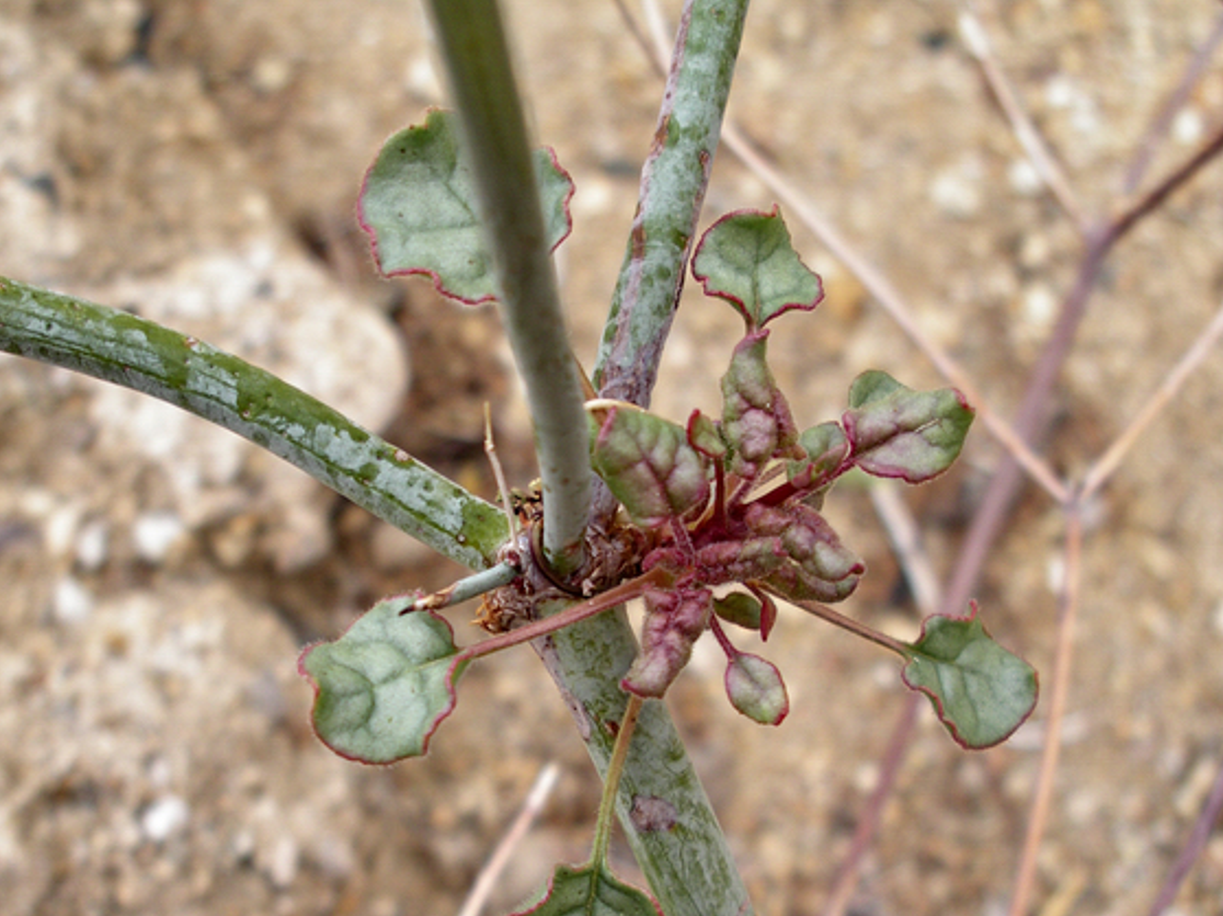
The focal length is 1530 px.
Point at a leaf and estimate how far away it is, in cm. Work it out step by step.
Position in the image: (443, 209)
Opposite edges: (358, 196), (568, 229)
Size in pixels = sqrt((568 - 358)^2 + (229 - 196)^2) = 213 px
Real size ≈ 2.0 cm
Distance from the camera = focal length * real size / size in pixels = 1530 * 2.0 / 213 = 14.4 cm
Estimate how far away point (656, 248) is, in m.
0.137
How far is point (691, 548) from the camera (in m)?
0.131
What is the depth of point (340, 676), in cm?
12.9
